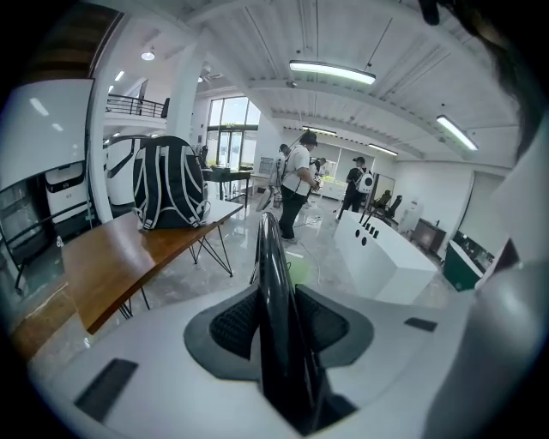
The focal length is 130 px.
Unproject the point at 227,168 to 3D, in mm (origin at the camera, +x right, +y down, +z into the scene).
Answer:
(-742, -799, 1825)

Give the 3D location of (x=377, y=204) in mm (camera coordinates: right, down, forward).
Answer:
(4024, -654, 4378)

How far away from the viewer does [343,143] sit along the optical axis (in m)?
4.15

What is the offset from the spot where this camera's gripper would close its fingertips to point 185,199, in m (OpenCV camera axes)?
(-0.395, -0.145, 0.374)

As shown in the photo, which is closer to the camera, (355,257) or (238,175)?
(355,257)

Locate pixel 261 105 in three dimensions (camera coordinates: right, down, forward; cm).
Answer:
(-42.6, -321.9, 287.7)

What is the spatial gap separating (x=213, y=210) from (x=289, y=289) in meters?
0.80

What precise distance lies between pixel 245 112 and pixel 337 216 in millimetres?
4687

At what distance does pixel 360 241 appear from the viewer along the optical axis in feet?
4.75

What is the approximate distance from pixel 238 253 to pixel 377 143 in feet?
17.64

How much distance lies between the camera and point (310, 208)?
3753mm

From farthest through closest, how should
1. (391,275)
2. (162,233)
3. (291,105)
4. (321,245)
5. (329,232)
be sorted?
(291,105) → (329,232) → (321,245) → (391,275) → (162,233)

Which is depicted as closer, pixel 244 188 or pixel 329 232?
pixel 329 232

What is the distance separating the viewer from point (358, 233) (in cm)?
154.5

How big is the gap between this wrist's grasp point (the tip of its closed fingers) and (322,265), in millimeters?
1668

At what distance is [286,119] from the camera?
11.915ft

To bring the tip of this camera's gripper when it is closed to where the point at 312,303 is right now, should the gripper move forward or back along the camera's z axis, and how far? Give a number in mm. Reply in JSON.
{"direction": "back", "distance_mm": 36}

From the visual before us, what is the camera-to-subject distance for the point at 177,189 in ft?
1.48

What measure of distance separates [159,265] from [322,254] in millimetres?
1836

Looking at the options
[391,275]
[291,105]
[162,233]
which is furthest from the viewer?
[291,105]

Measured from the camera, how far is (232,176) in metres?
2.03

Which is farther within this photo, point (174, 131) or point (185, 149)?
point (174, 131)

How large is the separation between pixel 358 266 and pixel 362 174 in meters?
2.12

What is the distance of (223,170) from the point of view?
1.75 metres

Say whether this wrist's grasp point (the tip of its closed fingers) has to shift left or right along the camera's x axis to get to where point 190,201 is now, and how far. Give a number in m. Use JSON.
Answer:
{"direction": "left", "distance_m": 0.383}

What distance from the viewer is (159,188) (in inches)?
16.15

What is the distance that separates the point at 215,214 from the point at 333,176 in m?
5.03
